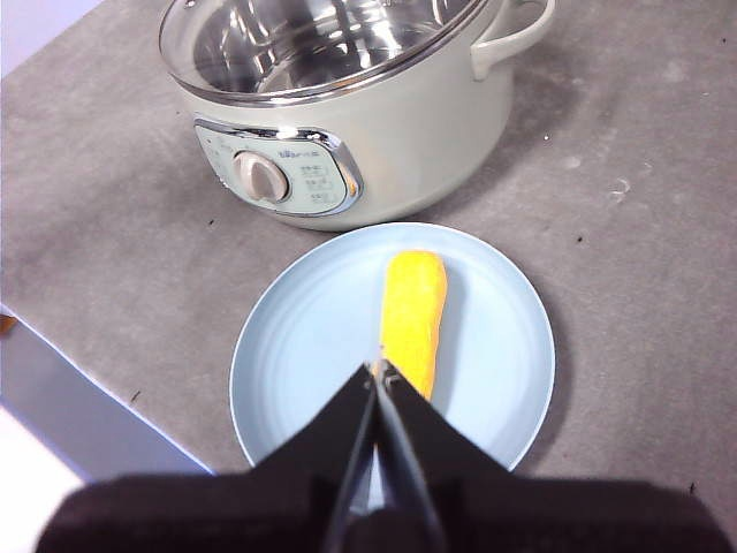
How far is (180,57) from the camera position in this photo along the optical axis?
0.36m

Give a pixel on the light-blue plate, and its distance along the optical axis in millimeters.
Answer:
[301, 346], 359 millimeters

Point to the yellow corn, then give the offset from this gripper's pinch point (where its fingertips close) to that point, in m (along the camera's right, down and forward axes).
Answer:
(413, 319), offset (0.023, 0.002, 0.188)

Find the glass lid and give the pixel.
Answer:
(323, 46)

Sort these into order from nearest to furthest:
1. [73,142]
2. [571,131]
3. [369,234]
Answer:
[369,234]
[571,131]
[73,142]

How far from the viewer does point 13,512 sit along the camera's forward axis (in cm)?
35.1

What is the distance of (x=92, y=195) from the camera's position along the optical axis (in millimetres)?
517

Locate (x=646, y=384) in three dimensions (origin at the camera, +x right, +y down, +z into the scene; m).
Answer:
(0.153, 0.062, 0.298)

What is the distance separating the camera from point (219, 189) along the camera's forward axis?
47.8 cm

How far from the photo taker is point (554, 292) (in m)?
0.34

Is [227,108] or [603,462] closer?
[603,462]

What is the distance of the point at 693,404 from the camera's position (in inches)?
11.25

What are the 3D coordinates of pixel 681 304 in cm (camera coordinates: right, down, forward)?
(18.5, 1.8, 31.9)

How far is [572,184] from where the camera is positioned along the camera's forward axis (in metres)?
0.39

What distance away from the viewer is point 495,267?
343 mm

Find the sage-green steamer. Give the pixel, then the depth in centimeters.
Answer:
(379, 138), 31.9 centimeters

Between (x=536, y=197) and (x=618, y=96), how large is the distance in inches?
4.89

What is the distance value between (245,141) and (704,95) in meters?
0.35

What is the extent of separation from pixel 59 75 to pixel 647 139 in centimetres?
70.1

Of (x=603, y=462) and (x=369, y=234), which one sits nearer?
(x=603, y=462)

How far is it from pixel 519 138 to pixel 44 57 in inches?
26.78
